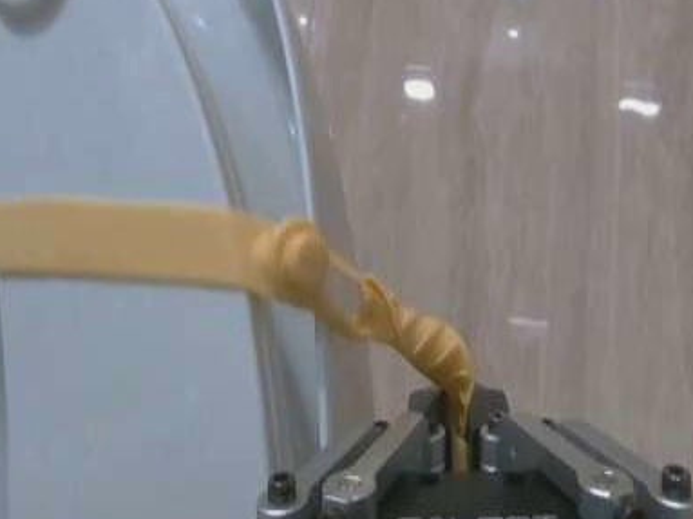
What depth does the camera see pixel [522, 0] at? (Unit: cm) Approximately 58.3 cm
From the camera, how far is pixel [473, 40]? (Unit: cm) Approximately 59.1 cm
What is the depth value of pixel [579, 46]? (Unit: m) Approximately 0.558 m
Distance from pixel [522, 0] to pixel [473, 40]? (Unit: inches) Approximately 2.4 in
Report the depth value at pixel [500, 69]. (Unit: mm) Approximately 579 mm
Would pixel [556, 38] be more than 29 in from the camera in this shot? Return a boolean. False
